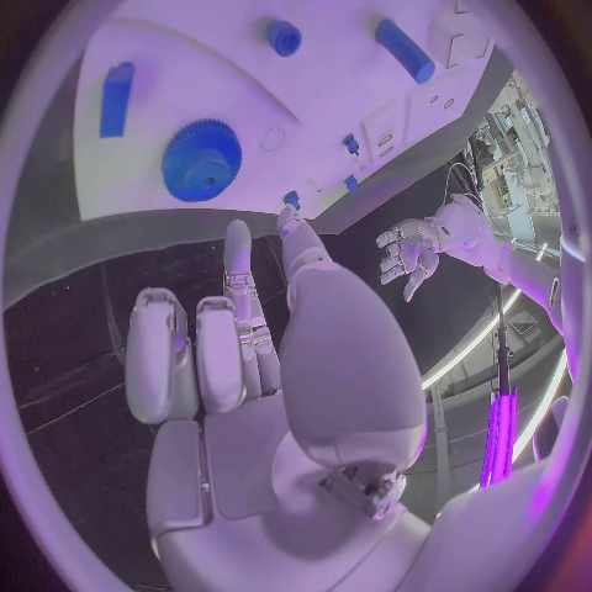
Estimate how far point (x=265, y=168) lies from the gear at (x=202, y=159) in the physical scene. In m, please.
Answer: 0.082 m
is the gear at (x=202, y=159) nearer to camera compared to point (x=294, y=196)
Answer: yep
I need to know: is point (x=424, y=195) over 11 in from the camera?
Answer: yep
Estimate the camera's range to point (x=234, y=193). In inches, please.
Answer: 6.5 in
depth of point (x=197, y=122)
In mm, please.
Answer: 76 mm
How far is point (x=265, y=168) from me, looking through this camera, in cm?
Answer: 15.5 cm
